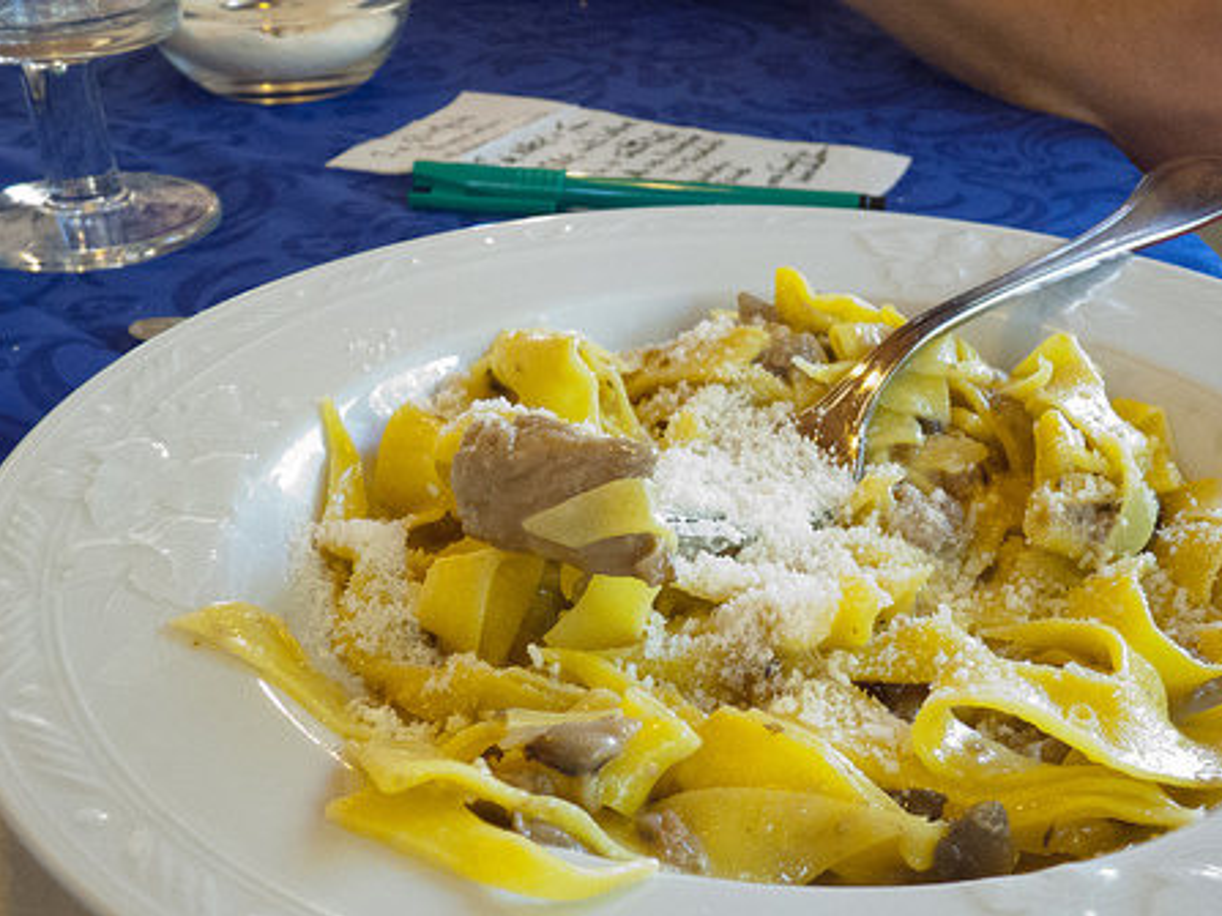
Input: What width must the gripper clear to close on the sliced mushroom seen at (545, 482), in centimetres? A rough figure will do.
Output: 2 centimetres
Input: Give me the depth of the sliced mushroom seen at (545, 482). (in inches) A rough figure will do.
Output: 11 inches
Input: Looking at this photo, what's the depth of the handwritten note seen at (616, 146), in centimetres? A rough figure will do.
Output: 47 centimetres
